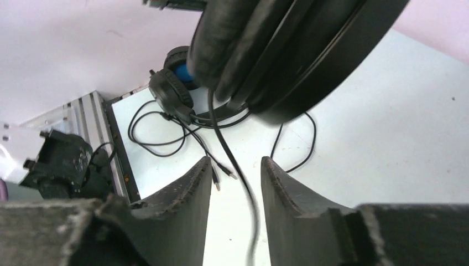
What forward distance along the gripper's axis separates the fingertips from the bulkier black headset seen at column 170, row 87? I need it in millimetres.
280 mm
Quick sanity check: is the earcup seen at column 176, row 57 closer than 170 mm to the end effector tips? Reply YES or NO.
NO
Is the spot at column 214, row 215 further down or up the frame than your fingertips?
Down
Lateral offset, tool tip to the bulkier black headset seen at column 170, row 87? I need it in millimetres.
Left by 127 mm
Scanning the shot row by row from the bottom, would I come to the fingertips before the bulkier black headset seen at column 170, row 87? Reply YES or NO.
YES
